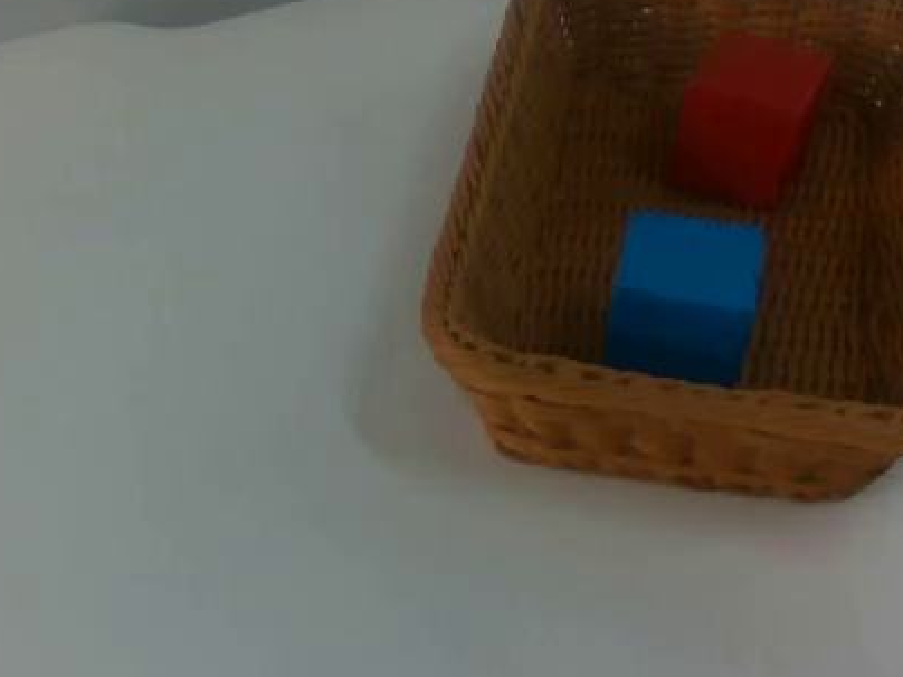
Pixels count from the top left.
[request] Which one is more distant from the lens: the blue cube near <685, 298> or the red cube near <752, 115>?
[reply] The red cube.
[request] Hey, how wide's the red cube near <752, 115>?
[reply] 52 mm.
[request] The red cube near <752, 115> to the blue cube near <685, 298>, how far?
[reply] 128 mm.
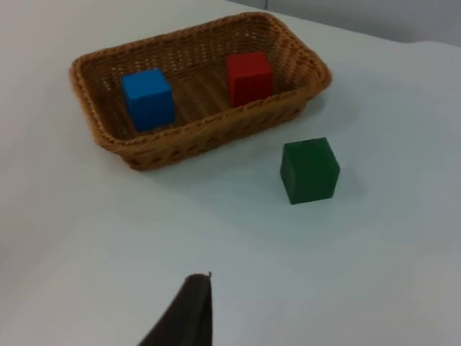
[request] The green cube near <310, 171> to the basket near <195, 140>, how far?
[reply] 138 mm.
